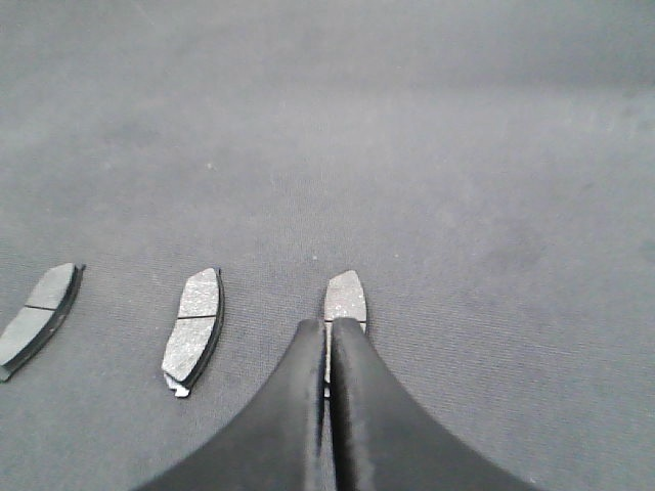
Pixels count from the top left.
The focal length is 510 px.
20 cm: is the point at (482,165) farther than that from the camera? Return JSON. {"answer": true}
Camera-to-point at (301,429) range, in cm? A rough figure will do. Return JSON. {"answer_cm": 8}
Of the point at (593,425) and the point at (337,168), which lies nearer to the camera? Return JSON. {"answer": "point at (593,425)"}
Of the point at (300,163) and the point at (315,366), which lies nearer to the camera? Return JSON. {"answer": "point at (315,366)"}
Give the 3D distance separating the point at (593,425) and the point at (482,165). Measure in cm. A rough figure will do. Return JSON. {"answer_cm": 25}
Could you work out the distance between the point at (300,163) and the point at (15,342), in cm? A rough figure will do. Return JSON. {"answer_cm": 30}
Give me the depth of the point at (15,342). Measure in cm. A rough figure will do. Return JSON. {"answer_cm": 41}
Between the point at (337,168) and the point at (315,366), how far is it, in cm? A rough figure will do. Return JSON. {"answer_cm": 43}
